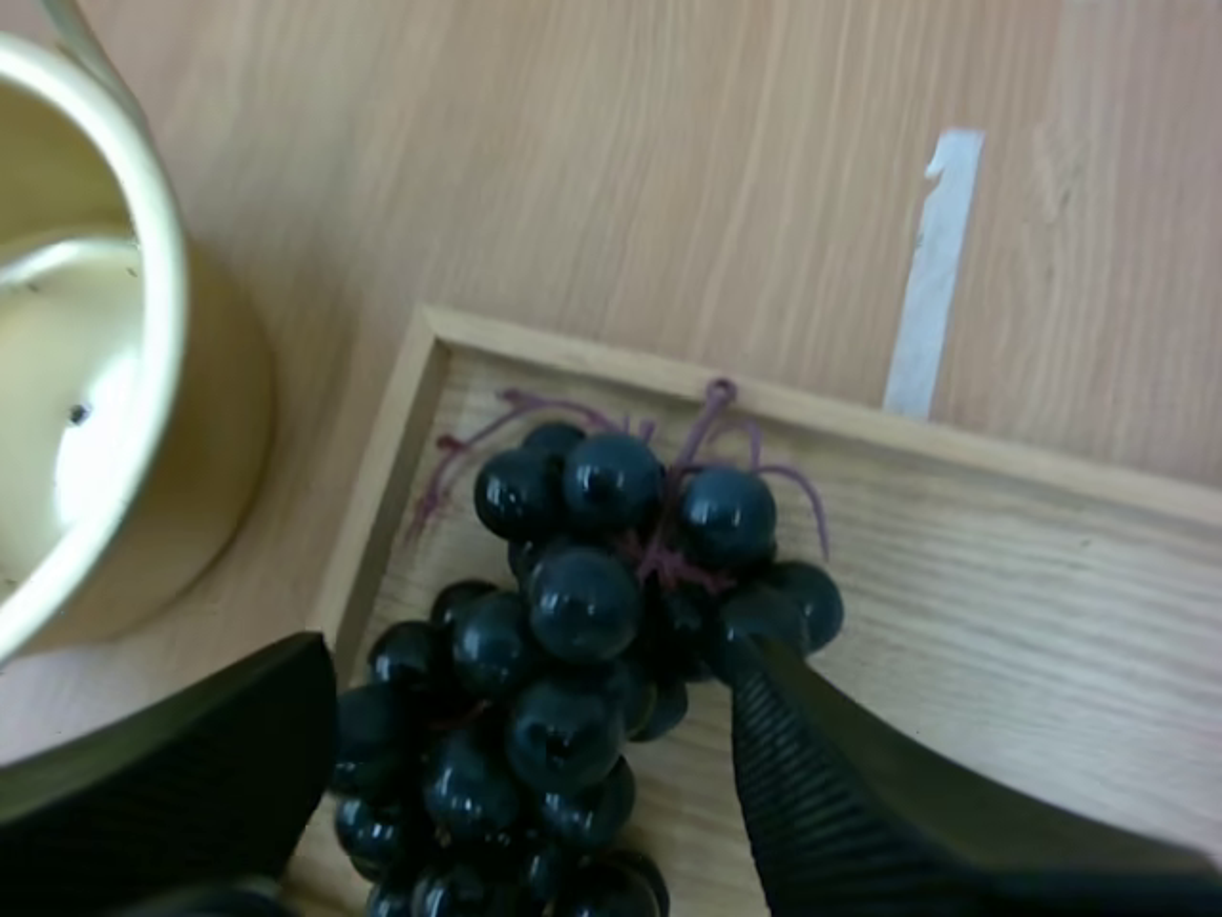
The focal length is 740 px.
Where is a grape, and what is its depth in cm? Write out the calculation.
Location: (575, 648)
Edge pixels: (527, 603), (642, 603)
Apparent size = 642 - 527 = 115 px
Real size ≈ 2.1 cm
Distance from the camera = focal length × real size / apparent size = 740 × 2.1 / 115 = 13.5 cm
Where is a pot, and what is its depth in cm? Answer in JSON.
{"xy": [96, 383], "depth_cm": 22.7}
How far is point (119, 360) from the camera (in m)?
0.227
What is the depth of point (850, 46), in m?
0.217
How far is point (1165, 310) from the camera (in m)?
0.192
